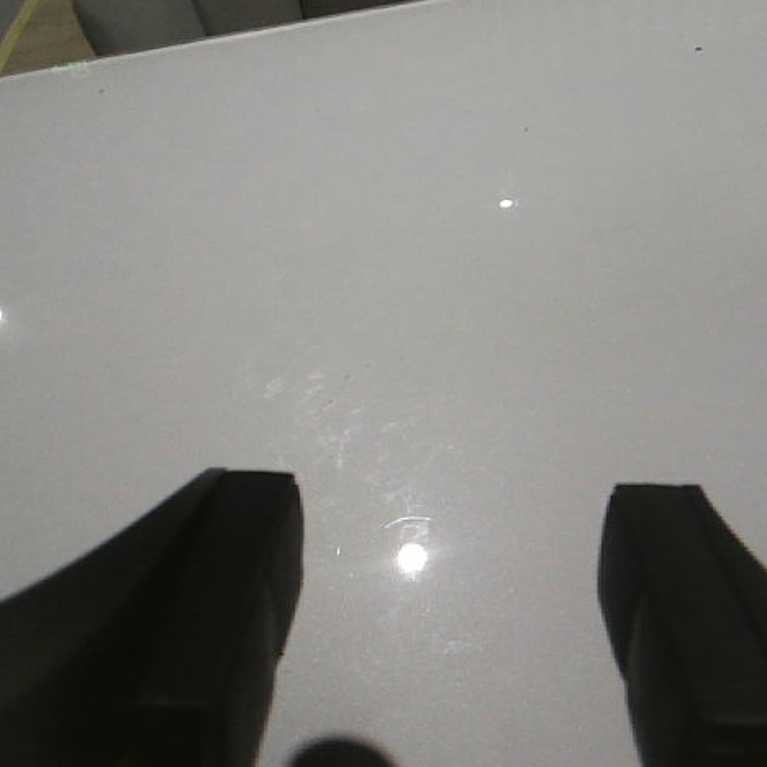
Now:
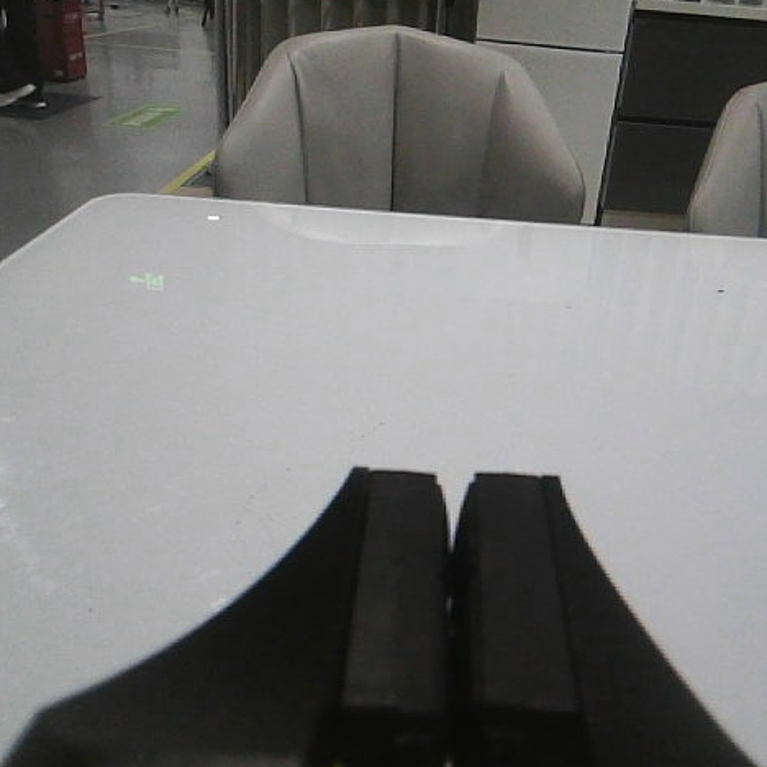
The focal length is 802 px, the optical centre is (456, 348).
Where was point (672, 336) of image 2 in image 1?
[655, 145]
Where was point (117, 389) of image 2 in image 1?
[56, 399]
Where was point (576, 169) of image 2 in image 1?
out of view
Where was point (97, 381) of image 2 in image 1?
[32, 392]
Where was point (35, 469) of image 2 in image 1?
[0, 541]
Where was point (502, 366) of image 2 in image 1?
[469, 247]
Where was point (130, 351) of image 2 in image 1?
[56, 337]
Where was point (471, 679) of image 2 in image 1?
on the gripper
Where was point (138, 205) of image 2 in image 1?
[9, 96]
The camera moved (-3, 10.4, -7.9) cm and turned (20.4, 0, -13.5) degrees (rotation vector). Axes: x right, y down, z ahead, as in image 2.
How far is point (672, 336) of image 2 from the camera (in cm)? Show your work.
Match in image 1: (655, 145)
Lens distortion: small
With the camera's turn undone = (655, 145) rotated by (-20.4, 0, 13.5) degrees = (660, 484)
Disparity in y = 484 - 336 = 148 px
Pixels from centre = 484 - 348 = 136 px
Depth = (focal length · move down - pixels from centre · move ahead) / disparity = (802 · 10.4 - 136 · (-7.9)) / 148 = (8340.8 - (-1074.4)) / 148 = 9415.2 / 148 = 63.6 cm
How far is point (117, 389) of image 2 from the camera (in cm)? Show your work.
Match in image 1: (56, 399)
Lens distortion: small
With the camera's turn undone = (56, 399) rotated by (-20.4, 0, 13.5) degrees = (-7, 596)
Disparity in y = 596 - 389 = 207 px
Pixels from centre = 596 - 348 = 248 px
Depth = (focal length · move down - pixels from centre · move ahead) / disparity = (802 · 10.4 - 248 · (-7.9)) / 207 = (8340.8 - (-1959.2)) / 207 = 10300 / 207 = 49.8 cm
